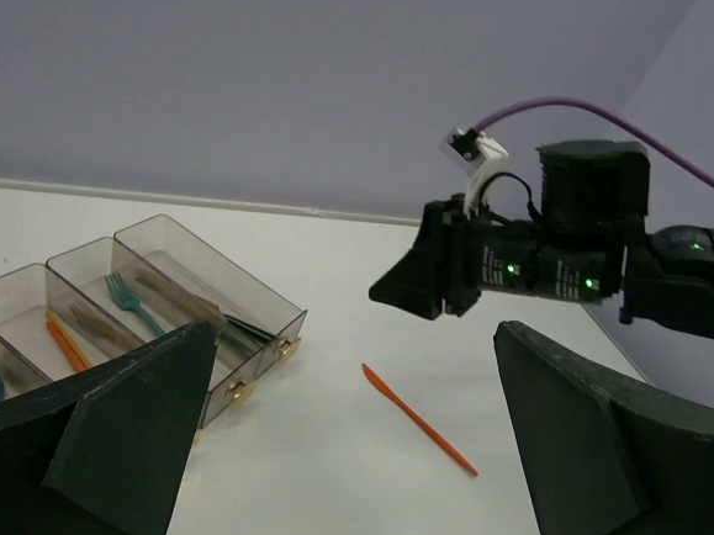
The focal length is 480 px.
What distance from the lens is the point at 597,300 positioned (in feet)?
1.138

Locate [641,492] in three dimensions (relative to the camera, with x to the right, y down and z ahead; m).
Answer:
(0.041, 0.033, 0.067)

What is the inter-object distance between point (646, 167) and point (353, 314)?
435mm

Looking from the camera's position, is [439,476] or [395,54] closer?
[439,476]

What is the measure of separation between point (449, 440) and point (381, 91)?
523 millimetres

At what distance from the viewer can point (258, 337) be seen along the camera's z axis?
580mm

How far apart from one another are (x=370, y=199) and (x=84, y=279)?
50.8cm

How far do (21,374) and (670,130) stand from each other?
1.013 m

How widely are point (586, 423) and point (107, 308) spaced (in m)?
0.549

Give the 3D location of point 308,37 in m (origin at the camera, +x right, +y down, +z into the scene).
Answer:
(-0.066, -0.315, 0.668)

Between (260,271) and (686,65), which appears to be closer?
(260,271)

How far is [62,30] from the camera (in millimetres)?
574

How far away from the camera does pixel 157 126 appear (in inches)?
27.05

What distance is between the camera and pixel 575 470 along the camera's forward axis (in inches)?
3.57

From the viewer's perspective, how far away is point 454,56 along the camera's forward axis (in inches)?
29.69

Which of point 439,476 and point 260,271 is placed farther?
point 260,271

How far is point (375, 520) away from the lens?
0.458 metres

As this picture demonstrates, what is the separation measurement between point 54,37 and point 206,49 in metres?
0.170

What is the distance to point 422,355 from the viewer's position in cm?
66.0

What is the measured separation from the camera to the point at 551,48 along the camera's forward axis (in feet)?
2.618

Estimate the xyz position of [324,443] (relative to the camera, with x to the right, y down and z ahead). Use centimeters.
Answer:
(-3.4, 18.5, 50.5)

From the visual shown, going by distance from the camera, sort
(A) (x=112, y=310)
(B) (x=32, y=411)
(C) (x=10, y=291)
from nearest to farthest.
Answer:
(B) (x=32, y=411)
(C) (x=10, y=291)
(A) (x=112, y=310)

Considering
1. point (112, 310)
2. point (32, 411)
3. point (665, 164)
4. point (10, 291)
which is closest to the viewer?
point (32, 411)
